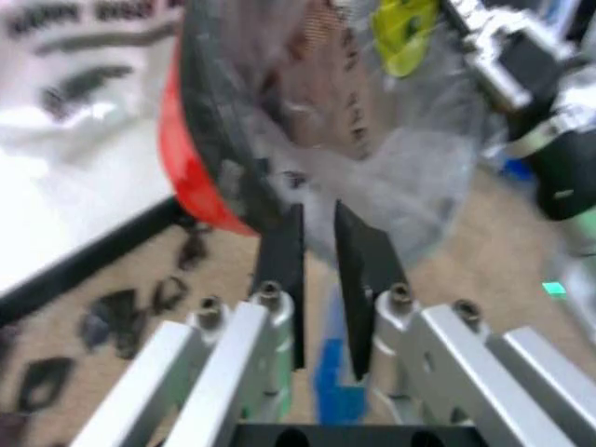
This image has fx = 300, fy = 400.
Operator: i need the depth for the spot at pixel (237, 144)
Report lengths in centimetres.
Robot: 15.9 centimetres
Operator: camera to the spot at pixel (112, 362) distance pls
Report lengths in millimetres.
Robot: 443 millimetres
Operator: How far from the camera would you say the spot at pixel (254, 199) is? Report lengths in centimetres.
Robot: 17.2 centimetres
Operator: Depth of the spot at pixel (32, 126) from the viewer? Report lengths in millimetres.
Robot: 343 millimetres
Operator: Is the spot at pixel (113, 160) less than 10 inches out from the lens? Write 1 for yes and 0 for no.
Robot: 0
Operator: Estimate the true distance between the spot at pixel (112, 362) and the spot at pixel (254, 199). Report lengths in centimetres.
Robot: 40.4 centimetres
